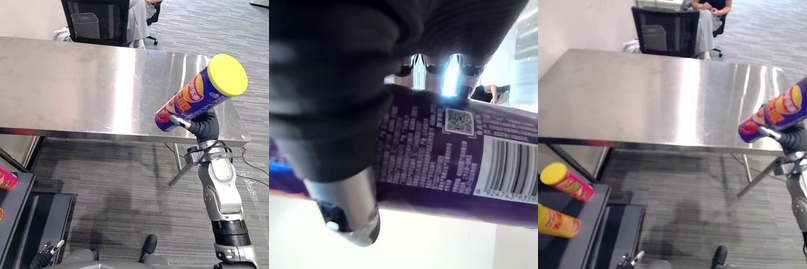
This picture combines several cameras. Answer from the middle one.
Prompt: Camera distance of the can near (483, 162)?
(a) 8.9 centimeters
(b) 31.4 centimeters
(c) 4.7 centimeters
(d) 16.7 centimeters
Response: a

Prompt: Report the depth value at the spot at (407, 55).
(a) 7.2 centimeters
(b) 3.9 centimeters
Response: a

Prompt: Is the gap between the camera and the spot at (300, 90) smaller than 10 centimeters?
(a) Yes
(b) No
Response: a

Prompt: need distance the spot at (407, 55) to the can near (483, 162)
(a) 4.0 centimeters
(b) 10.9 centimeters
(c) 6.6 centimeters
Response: c

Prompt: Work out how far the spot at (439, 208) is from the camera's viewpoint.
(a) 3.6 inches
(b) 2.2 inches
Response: a

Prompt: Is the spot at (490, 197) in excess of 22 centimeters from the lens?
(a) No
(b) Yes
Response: a

